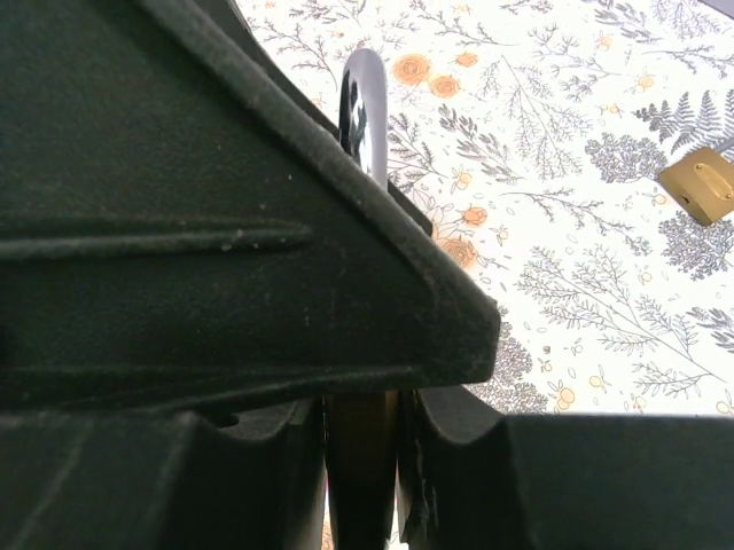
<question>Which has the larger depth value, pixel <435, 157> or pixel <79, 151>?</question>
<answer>Pixel <435, 157></answer>
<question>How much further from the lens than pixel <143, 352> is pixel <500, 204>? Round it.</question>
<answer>33 cm</answer>
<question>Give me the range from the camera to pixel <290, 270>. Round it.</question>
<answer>6 cm</answer>
